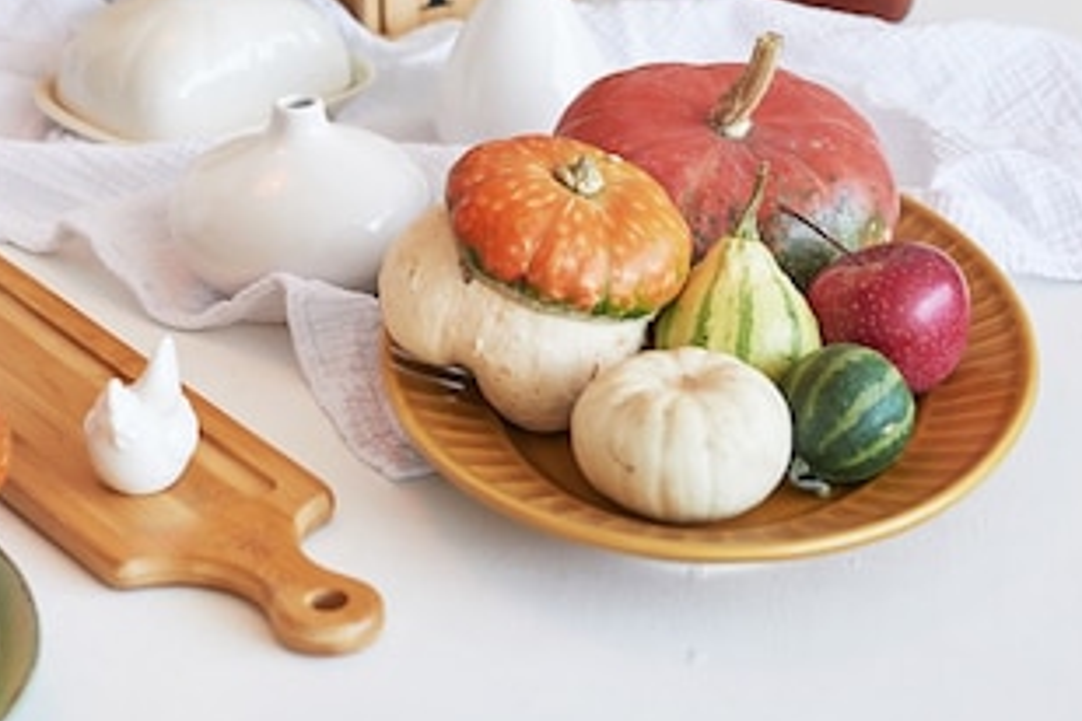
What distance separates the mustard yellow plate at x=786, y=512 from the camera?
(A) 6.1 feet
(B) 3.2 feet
A
